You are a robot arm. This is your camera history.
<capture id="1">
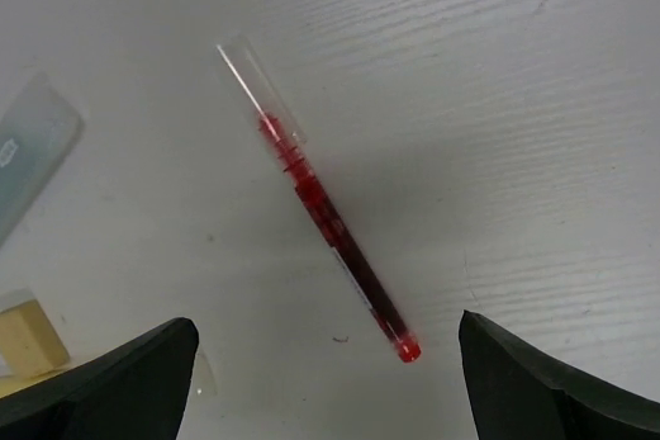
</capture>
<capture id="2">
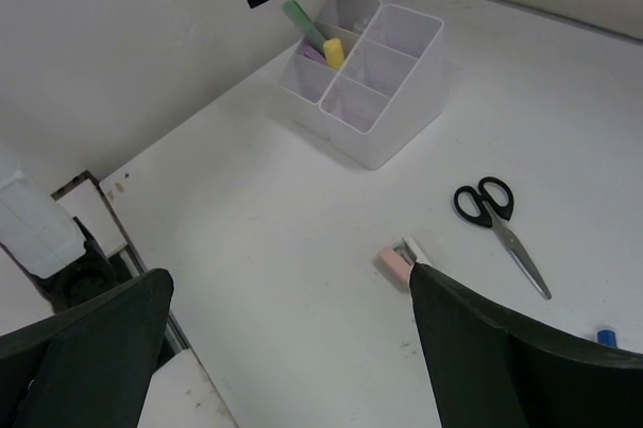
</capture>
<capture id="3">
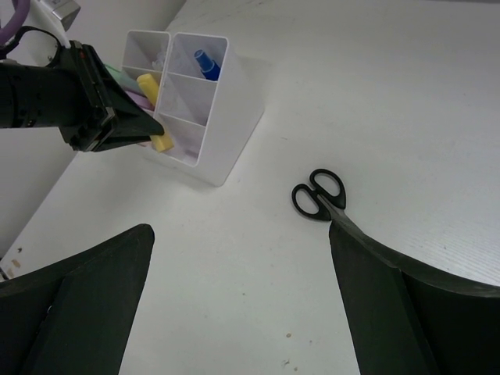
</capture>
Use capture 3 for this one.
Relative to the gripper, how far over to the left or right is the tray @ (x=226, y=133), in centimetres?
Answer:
2.6 cm left.
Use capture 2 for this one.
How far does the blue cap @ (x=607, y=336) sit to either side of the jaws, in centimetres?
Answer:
26.7 cm right.
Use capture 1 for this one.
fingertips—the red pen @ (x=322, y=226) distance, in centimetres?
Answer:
6.6 cm.
